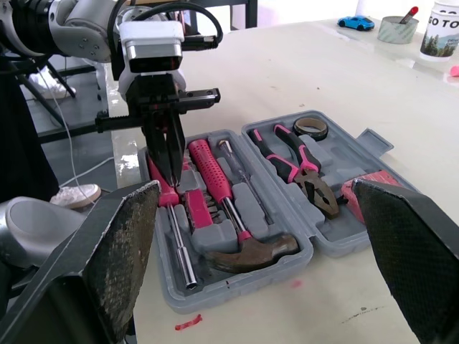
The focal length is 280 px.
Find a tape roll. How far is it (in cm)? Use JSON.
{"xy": [310, 128], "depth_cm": 35.8}
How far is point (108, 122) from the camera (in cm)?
27.0
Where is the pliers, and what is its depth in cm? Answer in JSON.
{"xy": [310, 183], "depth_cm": 26.4}
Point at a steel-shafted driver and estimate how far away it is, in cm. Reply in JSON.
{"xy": [181, 249], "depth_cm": 23.2}
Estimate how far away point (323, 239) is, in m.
0.232
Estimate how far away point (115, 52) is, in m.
0.274
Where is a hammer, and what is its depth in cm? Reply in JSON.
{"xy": [223, 203], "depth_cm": 26.8}
